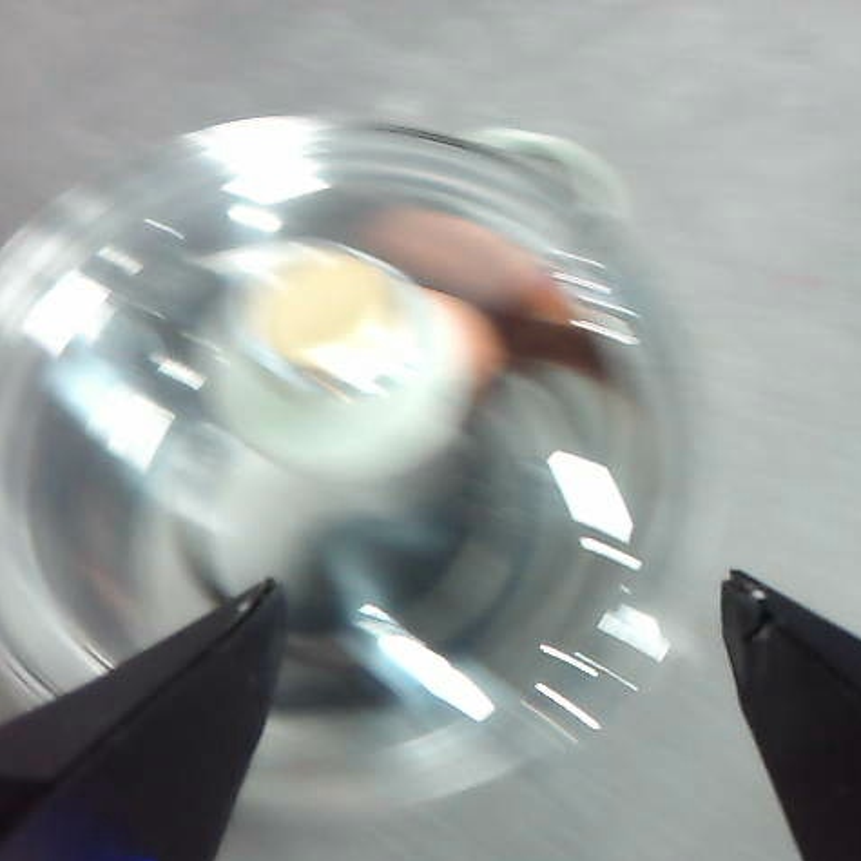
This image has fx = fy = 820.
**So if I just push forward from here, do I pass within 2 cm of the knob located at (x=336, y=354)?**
No.

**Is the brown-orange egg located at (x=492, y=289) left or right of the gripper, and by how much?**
0.5 cm left.

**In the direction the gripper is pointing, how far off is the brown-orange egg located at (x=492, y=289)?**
About 23.0 cm.

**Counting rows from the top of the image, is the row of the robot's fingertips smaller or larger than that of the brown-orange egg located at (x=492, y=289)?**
Larger.

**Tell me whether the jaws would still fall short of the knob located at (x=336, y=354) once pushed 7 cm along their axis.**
Yes.

